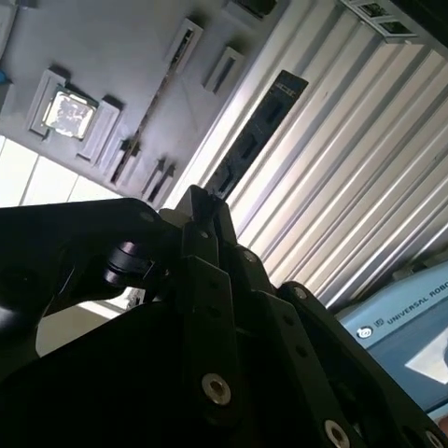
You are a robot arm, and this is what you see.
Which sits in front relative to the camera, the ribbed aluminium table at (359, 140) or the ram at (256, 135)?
the ram

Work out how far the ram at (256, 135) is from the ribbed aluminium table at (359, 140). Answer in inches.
about 9.2 inches

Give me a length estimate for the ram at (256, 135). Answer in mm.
about 54 millimetres

